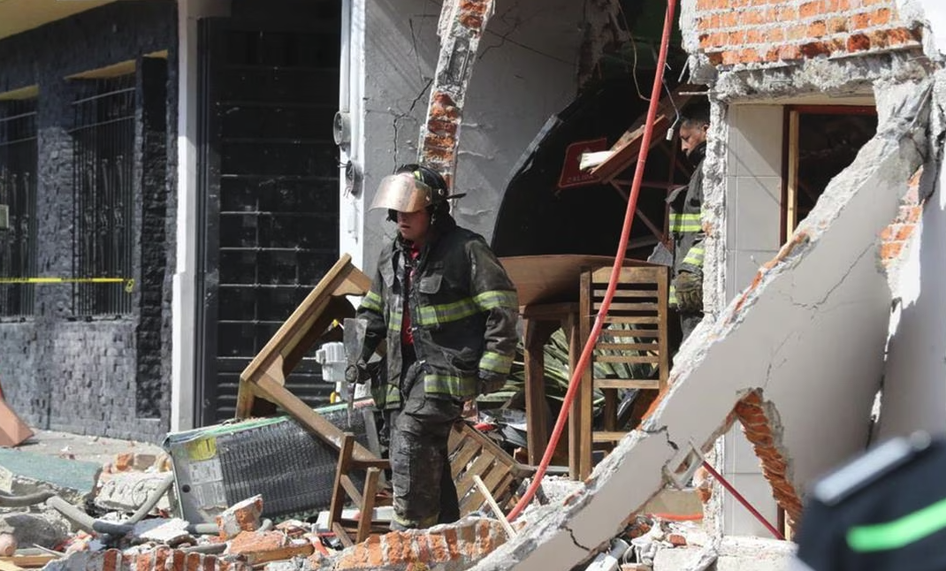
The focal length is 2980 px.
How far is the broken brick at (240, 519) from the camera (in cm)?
1587.5
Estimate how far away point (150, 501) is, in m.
17.516
